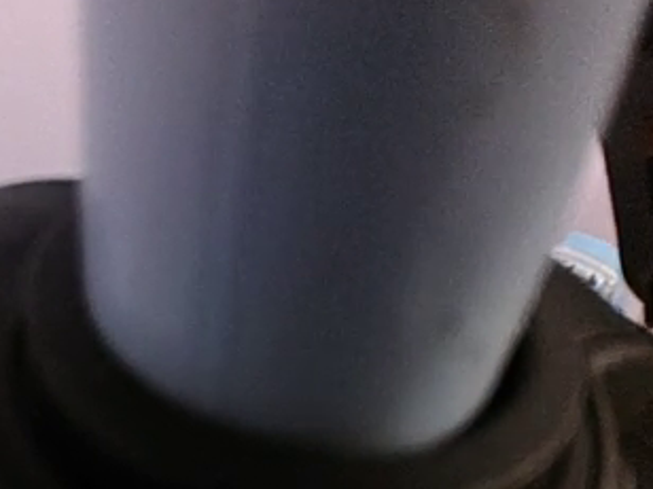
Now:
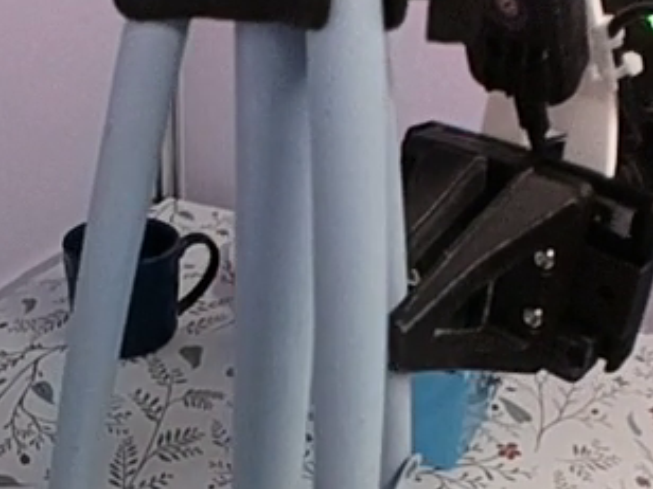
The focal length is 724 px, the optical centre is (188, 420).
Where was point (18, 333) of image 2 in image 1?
hidden
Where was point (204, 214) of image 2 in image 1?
hidden
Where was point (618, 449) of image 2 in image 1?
out of view
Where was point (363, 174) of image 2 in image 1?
moved
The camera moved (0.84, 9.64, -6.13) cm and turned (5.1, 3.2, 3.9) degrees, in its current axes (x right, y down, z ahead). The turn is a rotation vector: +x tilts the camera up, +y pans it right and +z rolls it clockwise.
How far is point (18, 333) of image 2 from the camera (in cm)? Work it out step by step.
Same point in image 1: hidden, so can't triangulate
Depth ≈ 58.8 cm
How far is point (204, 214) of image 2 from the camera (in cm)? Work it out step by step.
Same point in image 1: hidden, so can't triangulate
Depth ≈ 78.1 cm
